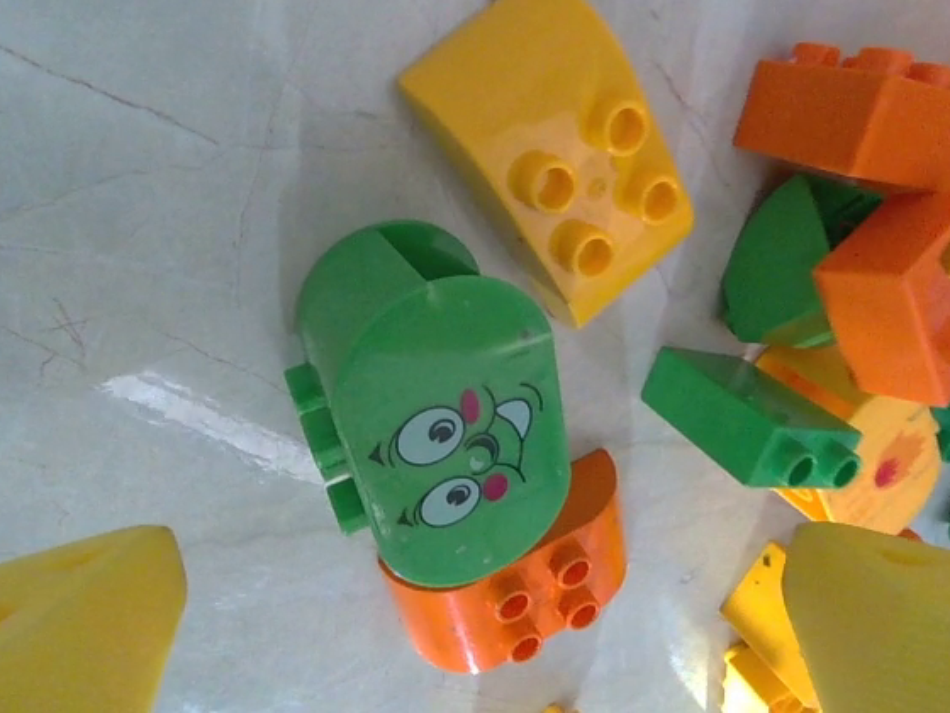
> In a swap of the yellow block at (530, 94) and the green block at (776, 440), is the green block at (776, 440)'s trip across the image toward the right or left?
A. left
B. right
A
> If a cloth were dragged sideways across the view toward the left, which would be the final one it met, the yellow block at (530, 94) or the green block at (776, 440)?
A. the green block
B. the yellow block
B
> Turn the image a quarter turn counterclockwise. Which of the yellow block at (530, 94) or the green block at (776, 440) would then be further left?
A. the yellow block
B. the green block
A
